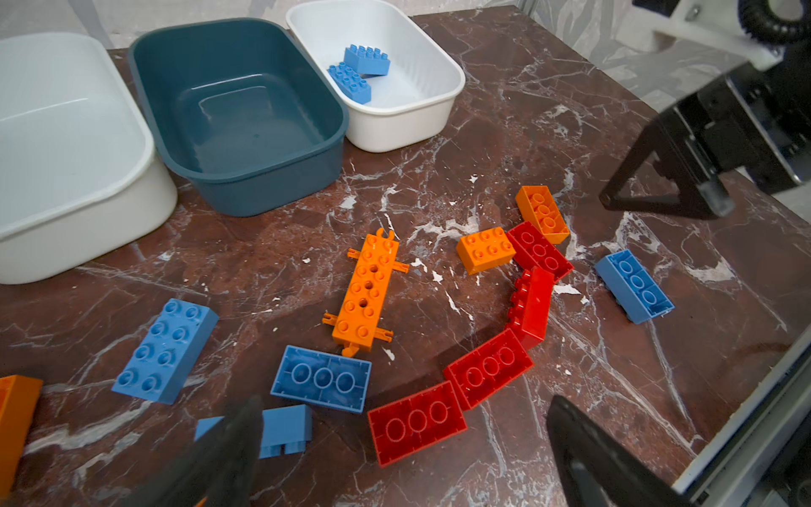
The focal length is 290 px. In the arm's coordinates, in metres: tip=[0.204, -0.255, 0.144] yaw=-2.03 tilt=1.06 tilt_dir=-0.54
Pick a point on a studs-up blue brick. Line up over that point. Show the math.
Studs-up blue brick: at (164, 358)
Where the gripper would land: (378, 436)
Offset right in the image: about -0.152 m
Offset up in the image: about 0.045 m
Image right, in the arm's axes = (cos(yaw), sin(yaw)) = (cos(-2.03), sin(-2.03)) = (-0.443, -0.896)
Image up, in the arm's axes = (-sin(yaw), cos(yaw)) = (0.896, -0.443)
Move = offset right * image right + offset up * image up = -0.152 * (-0.443, -0.896) + 0.045 * (0.896, -0.443) = (0.108, 0.116) m
Goal = tip + move = (0.204, -0.255) + (0.108, 0.116) = (0.312, -0.139) m
Distance to move = sqrt(0.108^2 + 0.116^2) = 0.158 m
Lined up before moving (within 0.02 m)? 0.158 >= 0.02, so no
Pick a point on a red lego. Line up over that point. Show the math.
Red lego: at (420, 419)
Where the gripper would land: (378, 436)
Offset right in the image: about 0.029 m
Offset up in the image: about 0.009 m
Image right, in the arm's axes = (cos(yaw), sin(yaw)) = (cos(-2.03), sin(-2.03)) = (-0.443, -0.896)
Image up, in the arm's axes = (-sin(yaw), cos(yaw)) = (0.896, -0.443)
Move = offset right * image right + offset up * image up = 0.029 * (-0.443, -0.896) + 0.009 * (0.896, -0.443) = (-0.005, -0.030) m
Goal = tip + move = (0.204, -0.255) + (-0.005, -0.030) = (0.199, -0.285) m
Distance to move = sqrt((-0.005)^2 + (-0.030)^2) = 0.030 m
Lined up before moving (within 0.02 m)? 0.030 >= 0.02, so no
